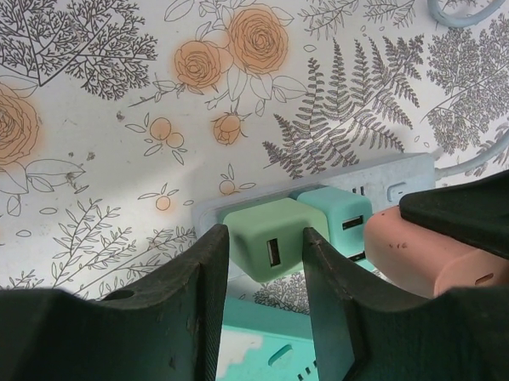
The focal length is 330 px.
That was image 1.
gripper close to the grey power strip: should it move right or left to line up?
Right

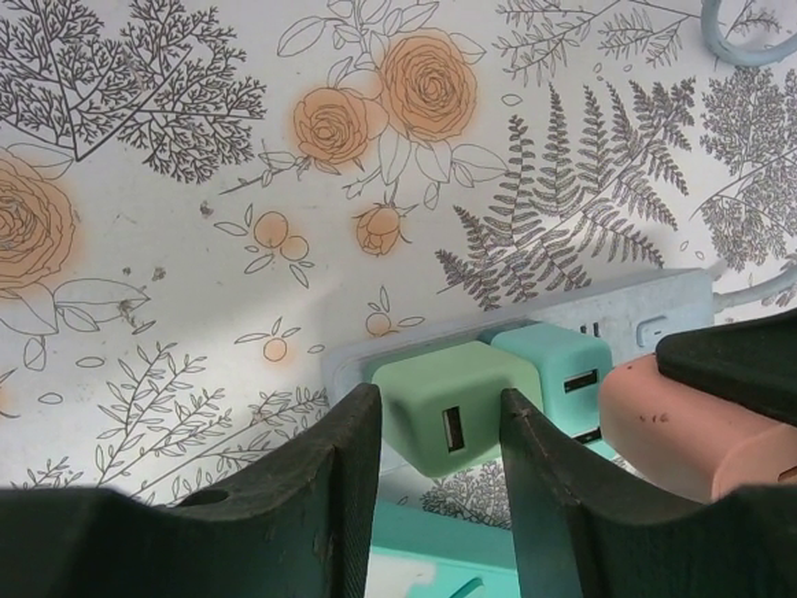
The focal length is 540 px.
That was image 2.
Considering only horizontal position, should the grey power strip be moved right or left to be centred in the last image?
Left

